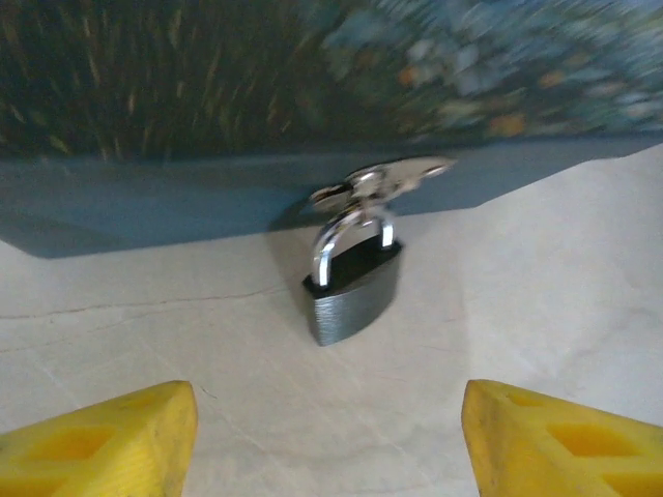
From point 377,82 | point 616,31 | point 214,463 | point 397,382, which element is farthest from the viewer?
point 397,382

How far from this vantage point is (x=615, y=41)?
0.308 feet

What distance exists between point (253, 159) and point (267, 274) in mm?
75

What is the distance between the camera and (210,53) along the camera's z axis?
0.197 feet

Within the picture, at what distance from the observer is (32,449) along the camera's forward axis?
2.48 inches

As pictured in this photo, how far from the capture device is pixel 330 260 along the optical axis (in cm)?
11.5

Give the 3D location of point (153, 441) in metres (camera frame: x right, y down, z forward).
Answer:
(-0.031, 0.034, 0.072)

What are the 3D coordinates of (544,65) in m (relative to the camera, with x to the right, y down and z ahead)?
(0.046, -0.039, 0.084)

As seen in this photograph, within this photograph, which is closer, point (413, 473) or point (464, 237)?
point (413, 473)

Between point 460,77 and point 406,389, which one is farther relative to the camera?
point 406,389

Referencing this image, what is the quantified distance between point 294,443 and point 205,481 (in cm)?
2.8

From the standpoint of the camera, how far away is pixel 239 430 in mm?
121

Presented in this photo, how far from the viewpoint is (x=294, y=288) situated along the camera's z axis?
0.442 ft

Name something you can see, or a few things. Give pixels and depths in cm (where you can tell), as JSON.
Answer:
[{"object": "padlock", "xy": [350, 290], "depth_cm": 11.1}, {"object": "blue tin", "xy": [207, 197]}, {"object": "table", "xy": [539, 290], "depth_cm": 17.0}]

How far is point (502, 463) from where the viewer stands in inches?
2.93

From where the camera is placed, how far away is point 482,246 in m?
0.164

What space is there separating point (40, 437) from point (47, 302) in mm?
56

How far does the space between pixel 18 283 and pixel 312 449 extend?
0.097 meters
